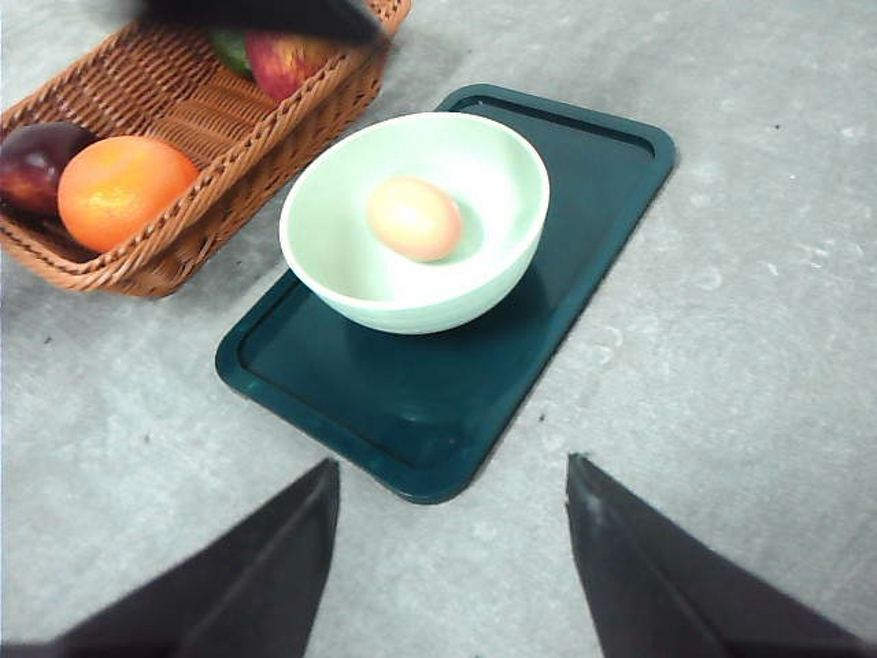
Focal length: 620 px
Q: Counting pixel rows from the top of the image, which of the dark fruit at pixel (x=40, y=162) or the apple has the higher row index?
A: the dark fruit
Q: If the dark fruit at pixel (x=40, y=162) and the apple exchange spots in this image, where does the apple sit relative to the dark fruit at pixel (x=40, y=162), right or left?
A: left
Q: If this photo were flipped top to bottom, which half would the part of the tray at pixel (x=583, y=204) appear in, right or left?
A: right
